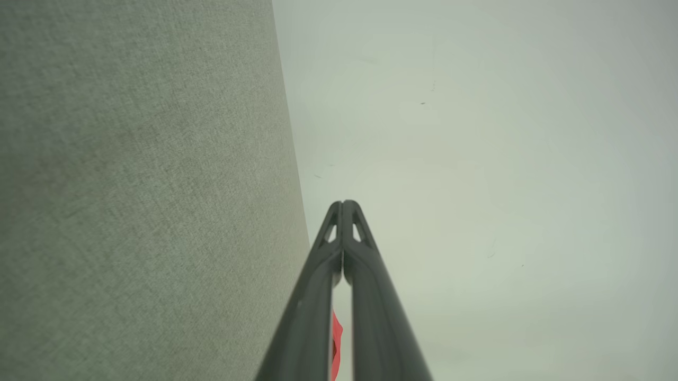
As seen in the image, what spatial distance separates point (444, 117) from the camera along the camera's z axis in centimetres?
40.8

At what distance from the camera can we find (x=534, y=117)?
1.223ft

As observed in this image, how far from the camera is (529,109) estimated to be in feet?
1.21

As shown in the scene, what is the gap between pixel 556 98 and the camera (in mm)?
360

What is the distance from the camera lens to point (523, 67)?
13.90 inches

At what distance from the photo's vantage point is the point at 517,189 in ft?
1.35

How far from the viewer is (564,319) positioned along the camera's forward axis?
1.745ft

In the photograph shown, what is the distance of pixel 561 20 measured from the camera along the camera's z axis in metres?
0.33
